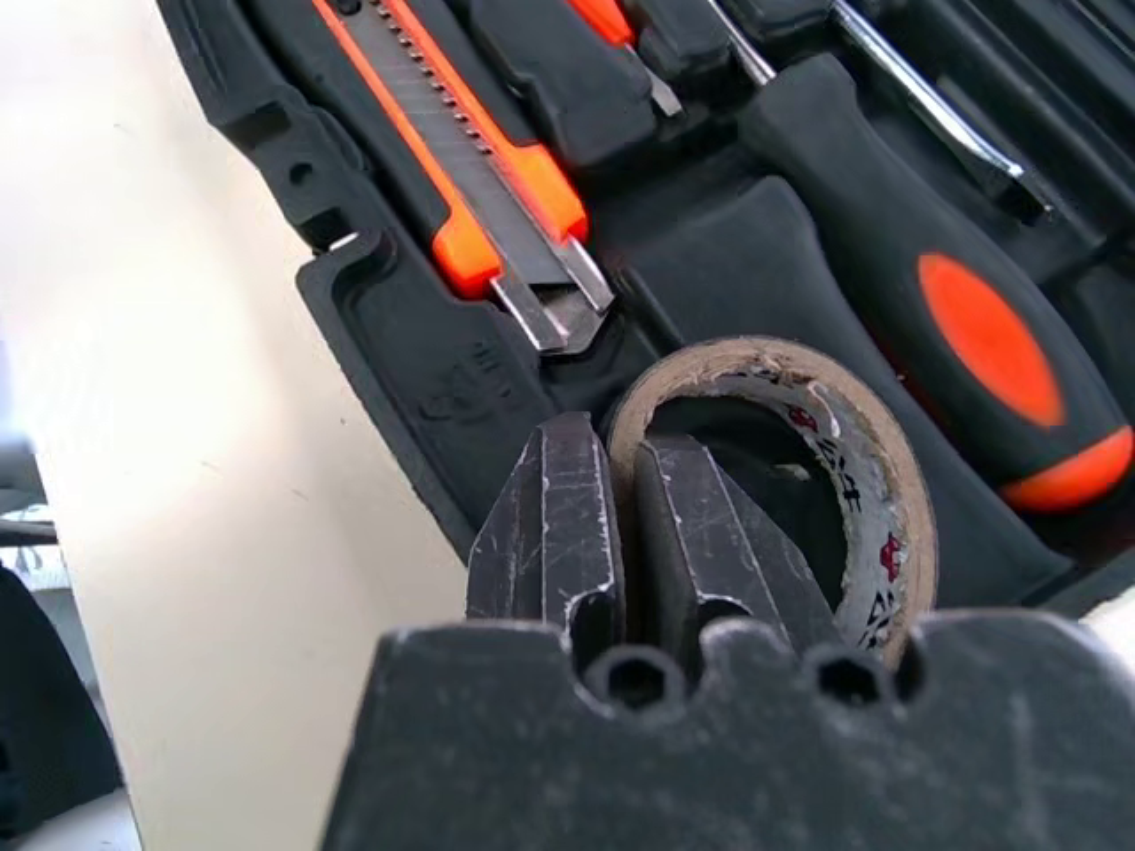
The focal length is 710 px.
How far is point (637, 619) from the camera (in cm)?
7.6
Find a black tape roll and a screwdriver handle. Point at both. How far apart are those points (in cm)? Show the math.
Black tape roll: pixel (868, 479), depth ≈ 9.6 cm
Screwdriver handle: pixel (958, 320), depth ≈ 11.8 cm
Gap in the image plane ≈ 3.5 cm
Depth gap = 11.8 - 9.6 = 2.2 cm
Distance = sqrt(gap in the image plane^2 + depth gap^2) = sqrt(3.5^2 + 2.2^2) = 4.1 cm
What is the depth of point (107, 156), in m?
0.164
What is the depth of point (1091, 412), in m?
0.114
